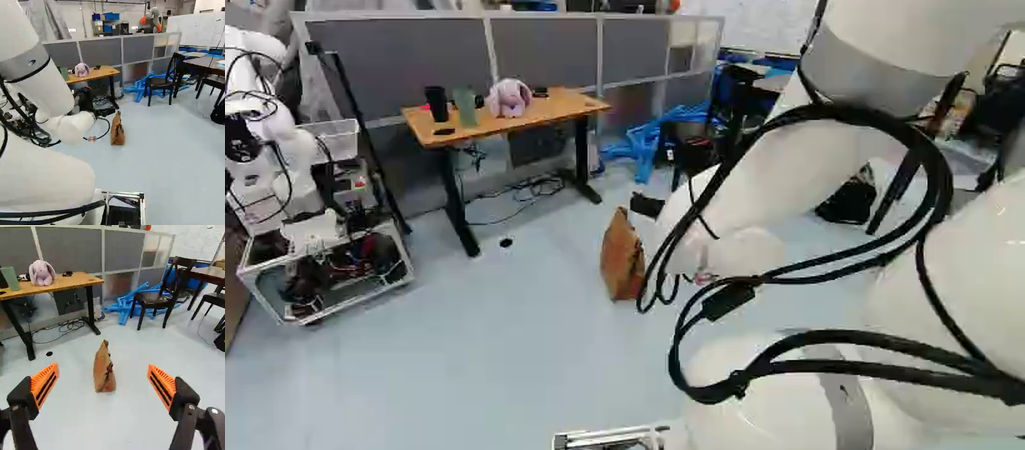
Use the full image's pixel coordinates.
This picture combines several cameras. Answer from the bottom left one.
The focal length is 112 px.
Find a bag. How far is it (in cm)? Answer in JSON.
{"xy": [104, 373], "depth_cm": 88.1}
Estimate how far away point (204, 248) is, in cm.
303.3
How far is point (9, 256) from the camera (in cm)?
116.6
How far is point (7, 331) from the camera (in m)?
1.516
